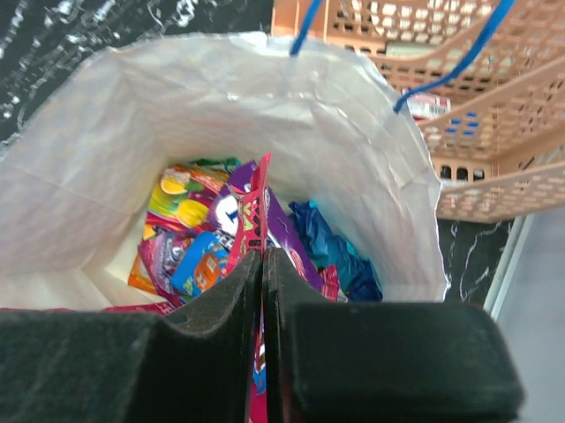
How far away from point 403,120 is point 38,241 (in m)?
0.247

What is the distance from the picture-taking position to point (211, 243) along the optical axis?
0.304 m

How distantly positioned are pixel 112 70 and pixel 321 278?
23.6 cm

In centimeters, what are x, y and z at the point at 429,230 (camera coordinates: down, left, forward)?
(0.9, -8.5, 20.0)

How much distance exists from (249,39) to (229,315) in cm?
16.7

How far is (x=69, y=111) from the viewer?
0.180 metres

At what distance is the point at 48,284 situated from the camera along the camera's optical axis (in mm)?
276

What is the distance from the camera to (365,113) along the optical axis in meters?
0.224

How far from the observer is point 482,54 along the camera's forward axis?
0.372 m

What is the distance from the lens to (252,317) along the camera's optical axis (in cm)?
10.1

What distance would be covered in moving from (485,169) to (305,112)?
0.333 m

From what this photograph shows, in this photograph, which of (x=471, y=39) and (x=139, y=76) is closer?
(x=139, y=76)

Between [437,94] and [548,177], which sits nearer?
[548,177]

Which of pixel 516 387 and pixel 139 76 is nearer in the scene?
pixel 516 387

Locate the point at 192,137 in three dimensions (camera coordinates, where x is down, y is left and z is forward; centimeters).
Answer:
(-7.0, 8.2, 31.2)

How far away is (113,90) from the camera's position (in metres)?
0.199

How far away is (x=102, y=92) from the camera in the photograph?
19.2 cm
